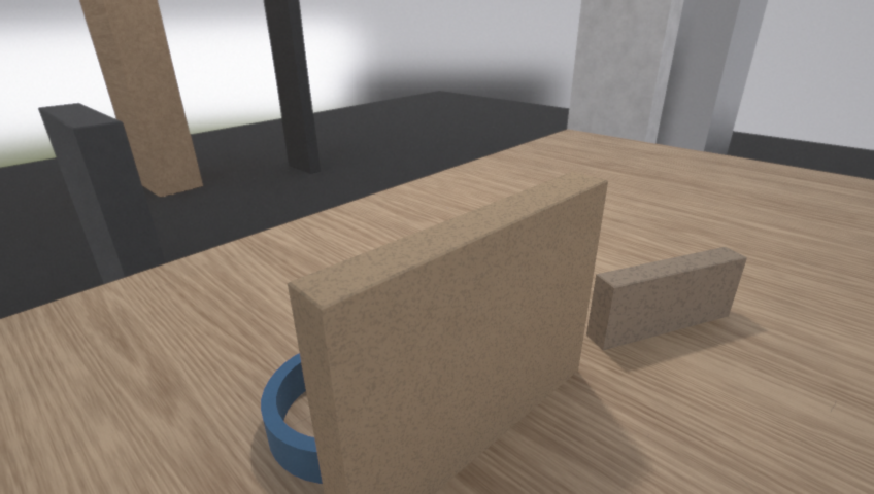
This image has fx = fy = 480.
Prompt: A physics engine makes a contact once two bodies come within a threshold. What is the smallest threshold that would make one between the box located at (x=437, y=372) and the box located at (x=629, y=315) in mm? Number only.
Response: 31

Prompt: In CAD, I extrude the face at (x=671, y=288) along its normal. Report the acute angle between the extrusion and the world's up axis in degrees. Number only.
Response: 90

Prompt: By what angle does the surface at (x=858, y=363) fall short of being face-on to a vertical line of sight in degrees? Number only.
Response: 0

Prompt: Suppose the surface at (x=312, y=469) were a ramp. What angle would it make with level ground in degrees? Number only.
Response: 90

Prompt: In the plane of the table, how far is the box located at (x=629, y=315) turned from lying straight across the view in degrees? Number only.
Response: 20

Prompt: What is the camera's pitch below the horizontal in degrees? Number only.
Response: 27

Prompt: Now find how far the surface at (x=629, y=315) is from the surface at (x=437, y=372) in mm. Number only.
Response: 186

